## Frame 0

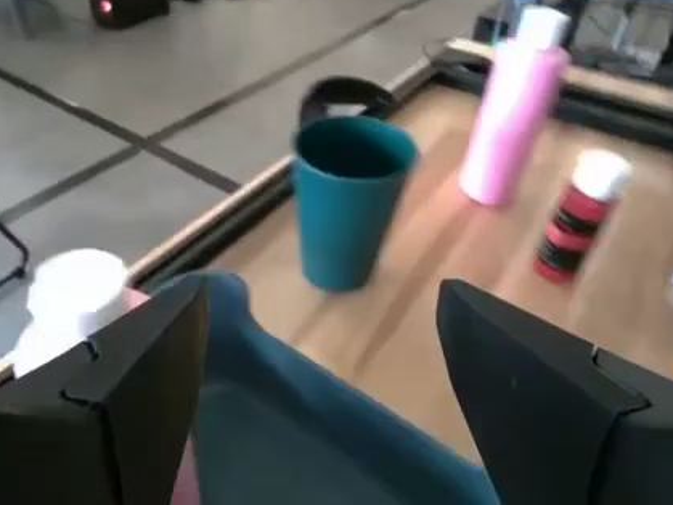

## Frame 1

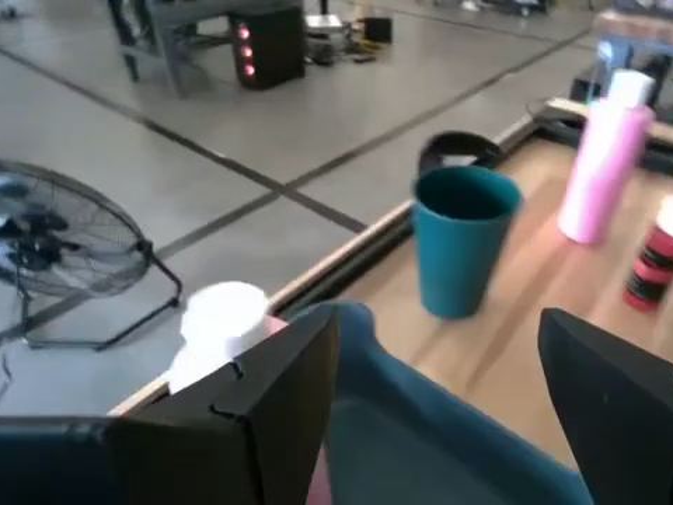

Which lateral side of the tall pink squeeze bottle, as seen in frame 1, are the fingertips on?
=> Left.
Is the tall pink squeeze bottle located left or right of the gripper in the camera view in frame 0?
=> Right.
